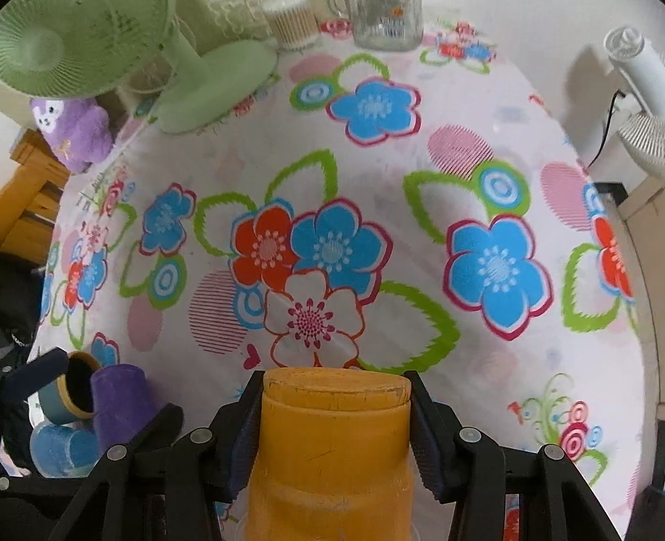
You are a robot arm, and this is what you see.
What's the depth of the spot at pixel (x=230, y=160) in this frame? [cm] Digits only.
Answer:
26.1
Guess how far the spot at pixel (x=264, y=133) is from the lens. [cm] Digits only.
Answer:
26.2
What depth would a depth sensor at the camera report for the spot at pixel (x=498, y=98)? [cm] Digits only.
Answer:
22.1
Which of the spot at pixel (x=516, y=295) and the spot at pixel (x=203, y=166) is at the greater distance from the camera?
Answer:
spot at pixel (x=203, y=166)
